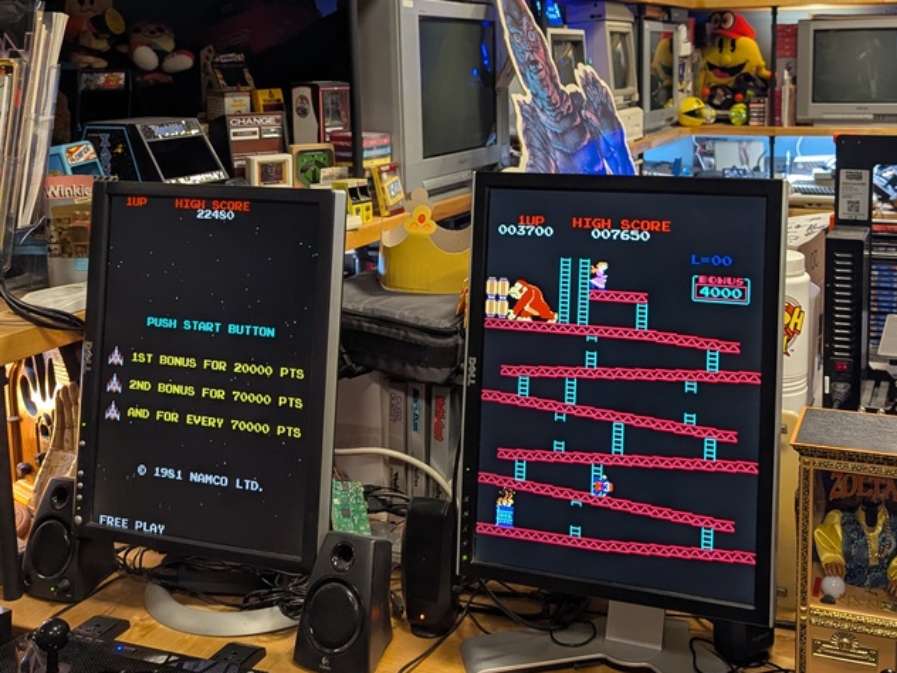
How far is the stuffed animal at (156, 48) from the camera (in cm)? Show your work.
Edge pixels: (128, 55), (194, 55)
Physical size ≈ 12.0 cm
Size in pixels = 194 - 128 = 66 px
Focal length ≈ 1050 px
Depth = focal length * physical size / size in pixels = 1050 * 12.0 / 66 = 190.9 cm
